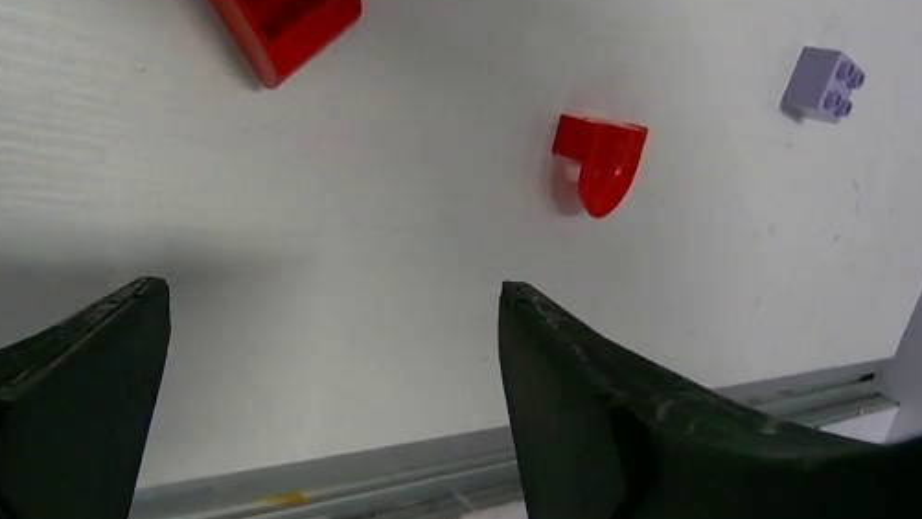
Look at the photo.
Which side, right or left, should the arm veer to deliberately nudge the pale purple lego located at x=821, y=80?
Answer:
right
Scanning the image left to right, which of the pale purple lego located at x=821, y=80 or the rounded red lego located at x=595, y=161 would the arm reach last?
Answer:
the pale purple lego
